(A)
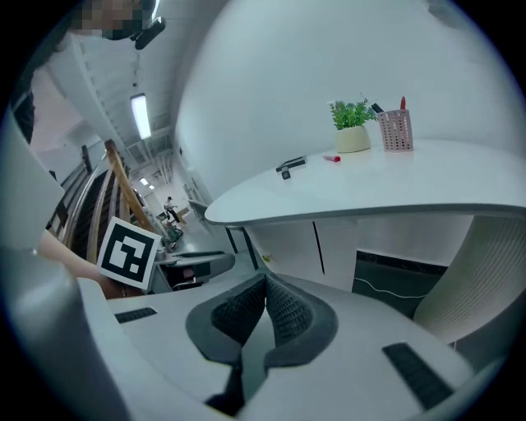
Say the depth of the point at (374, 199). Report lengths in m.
It's 0.106 meters away.
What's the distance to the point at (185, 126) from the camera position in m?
1.705 meters from the camera.
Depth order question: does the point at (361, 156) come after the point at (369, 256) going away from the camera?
no
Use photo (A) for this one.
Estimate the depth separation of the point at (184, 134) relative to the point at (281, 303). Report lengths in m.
Approximately 1.882 meters.
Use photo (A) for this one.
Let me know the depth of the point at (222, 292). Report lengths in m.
Around 0.056 meters.
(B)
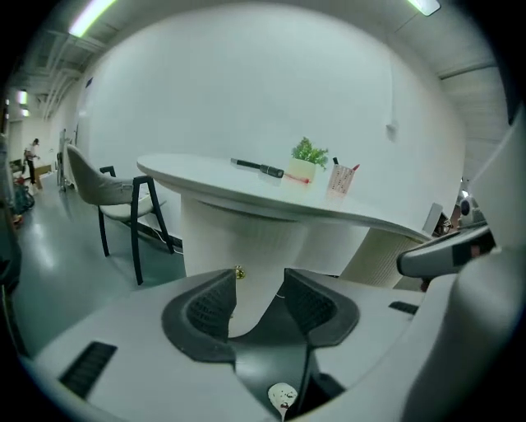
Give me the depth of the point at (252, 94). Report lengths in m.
0.572 meters, roughly.
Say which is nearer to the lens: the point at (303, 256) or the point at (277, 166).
I'd say the point at (277, 166).
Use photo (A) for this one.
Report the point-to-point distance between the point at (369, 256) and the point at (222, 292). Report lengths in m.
The distance is about 1.005 meters.
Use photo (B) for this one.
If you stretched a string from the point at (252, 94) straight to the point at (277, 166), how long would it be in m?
Roughly 0.459 meters.
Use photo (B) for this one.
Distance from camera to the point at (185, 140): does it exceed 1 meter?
no
